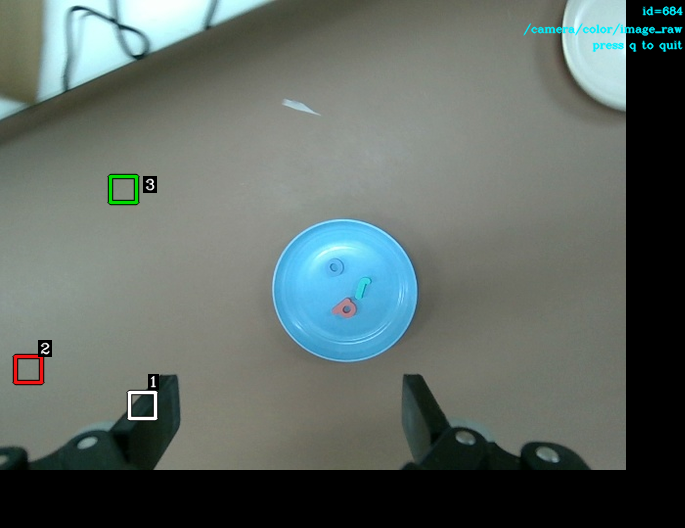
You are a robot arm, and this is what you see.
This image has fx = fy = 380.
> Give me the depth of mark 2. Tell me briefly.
Depth: 60.8 cm.
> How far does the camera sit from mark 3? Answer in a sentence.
It's 56.6 cm away.
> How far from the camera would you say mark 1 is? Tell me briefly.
Approximately 12.4 cm.
